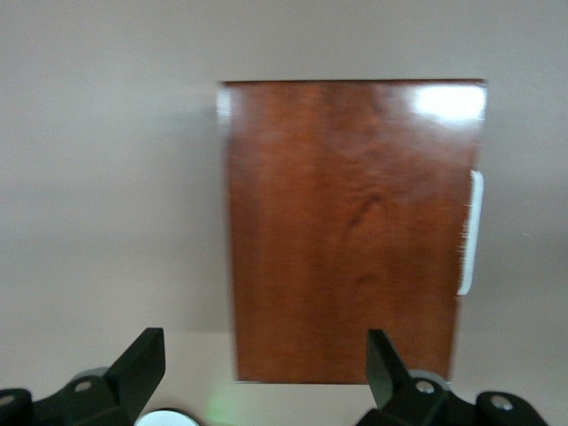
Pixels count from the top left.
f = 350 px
point <272, 62> vs point <1, 273> closest: point <272, 62>
closest to lens, point <520, 401> or point <82, 185>: point <520, 401>
camera depth of point <312, 410>: 67.0 centimeters
depth order point <242, 38> vs point <207, 329> - farther: point <207, 329>
